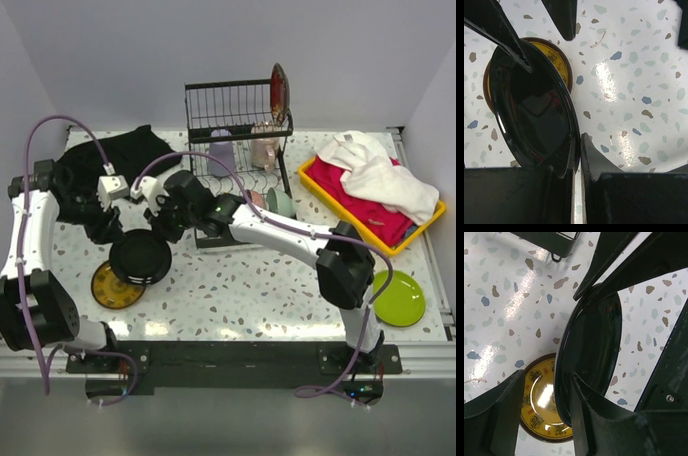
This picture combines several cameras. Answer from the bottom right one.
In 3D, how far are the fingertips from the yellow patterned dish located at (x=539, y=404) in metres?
Around 0.180m
